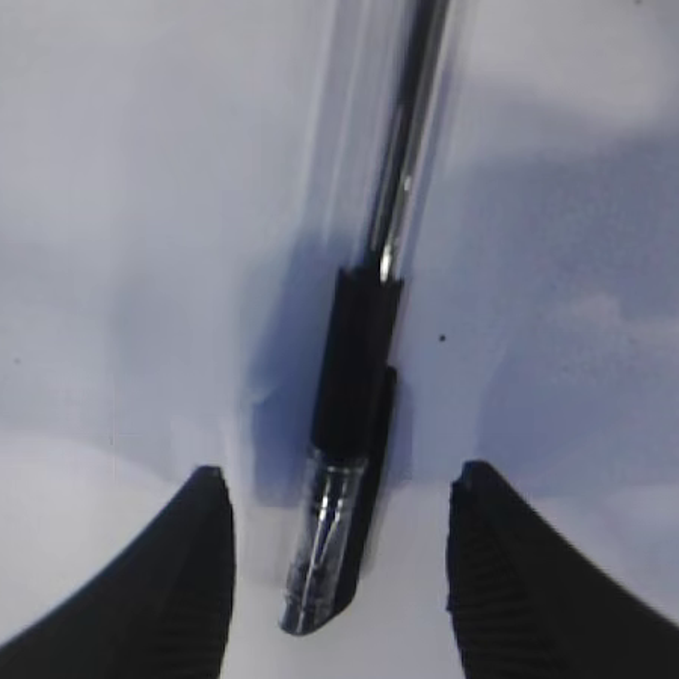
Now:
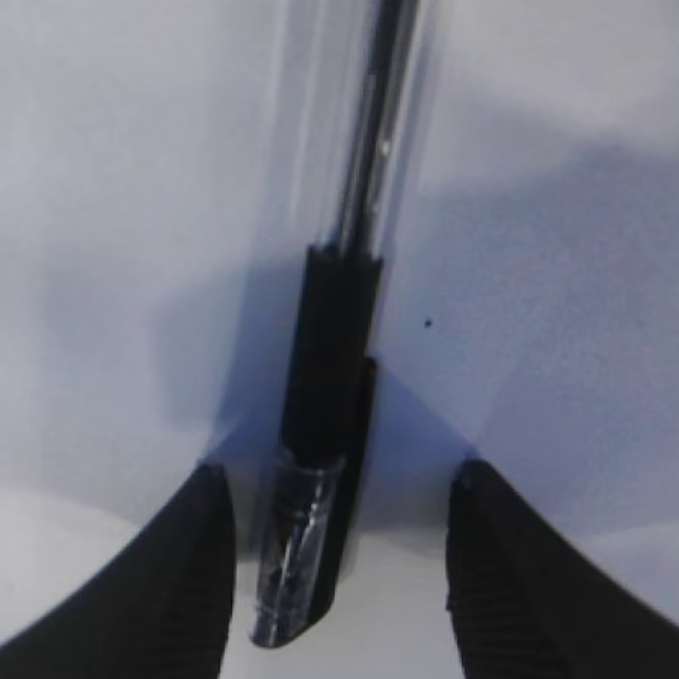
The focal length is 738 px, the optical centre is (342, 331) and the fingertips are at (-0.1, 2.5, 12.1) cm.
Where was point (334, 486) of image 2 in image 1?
[357, 484]
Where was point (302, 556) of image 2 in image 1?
[328, 548]
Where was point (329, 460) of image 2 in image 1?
[354, 460]
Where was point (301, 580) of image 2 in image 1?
[326, 571]
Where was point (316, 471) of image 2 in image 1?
[342, 469]
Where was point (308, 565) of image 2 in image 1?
[333, 557]
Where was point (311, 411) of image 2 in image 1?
[339, 413]
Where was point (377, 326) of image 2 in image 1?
[398, 339]
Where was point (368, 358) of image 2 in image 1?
[390, 368]
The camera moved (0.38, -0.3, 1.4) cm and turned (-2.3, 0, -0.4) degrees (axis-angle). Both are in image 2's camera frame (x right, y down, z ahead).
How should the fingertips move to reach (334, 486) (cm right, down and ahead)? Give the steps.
Match in image 1: (357, 484)
Lens distortion: small
Without the rotation = (357, 484) rotated by (2.3, 0, 0.4) degrees = (356, 453)
Disparity in y = 453 − 486 = -33 px
Pixels from centre = 453 − 331 = 122 px
Depth = (focal length × move down − pixels from centre × move ahead) / disparity = (738 × (-0.3) − 122 × 1.4) / (-33) = (-221.4 − 170.8) / (-33) = -392.2 / (-33) = 11.9 cm
Right of the camera = (x − centre x) × depth / focal length = (334 − 342) × 11.9 / 738 = -0.1 cm
Down from the camera = (y − centre y) × depth / focal length = (486 − 331) × 11.9 / 738 = 2.5 cm
From the fingertips = (right, down, depth) − fingertips = (-0.1, 2.5, 11.9) − (-0.1, 2.5, 12.1) = (0.0, 0.0, -0.2) cm
Between the fingers? yes
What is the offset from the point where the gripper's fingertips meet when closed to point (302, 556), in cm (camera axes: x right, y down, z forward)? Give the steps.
Match in image 1: (328, 548)
Lens distortion: small
Without the rotation = (328, 548) rotated by (2.3, 0, 0.4) degrees = (327, 516)
Disparity in y = 516 − 556 = -40 px
Pixels from centre = 516 − 331 = 185 px
Depth = (focal length × move down − pixels from centre × move ahead) / disparity = (738 × (-0.3) − 185 × 1.4) / (-40) = (-221.4 − 259) / (-40) = -480.4 / (-40) = 12.0 cm
Right of the camera = (x − centre x) × depth / focal length = (302 − 342) × 12.0 / 738 = -0.7 cm
Down from the camera = (y − centre y) × depth / focal length = (556 − 331) × 12.0 / 738 = 3.7 cm
From the fingertips = (right, down, depth) − fingertips = (-0.7, 3.7, 12.0) − (-0.1, 2.5, 12.1) = (-0.6, 1.2, -0.1) cm
Between the fingers? yes
